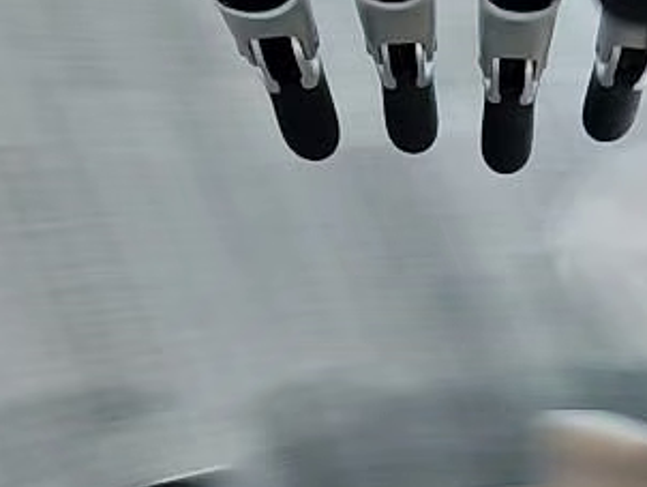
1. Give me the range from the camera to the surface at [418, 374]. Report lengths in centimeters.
roughly 70.1 centimetres
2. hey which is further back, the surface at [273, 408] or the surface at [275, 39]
the surface at [273, 408]
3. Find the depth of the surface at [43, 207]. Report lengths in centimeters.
roughly 70.2 centimetres
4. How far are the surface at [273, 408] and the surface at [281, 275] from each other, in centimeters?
roughly 13.9 centimetres
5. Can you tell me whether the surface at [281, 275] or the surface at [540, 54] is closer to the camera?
the surface at [540, 54]
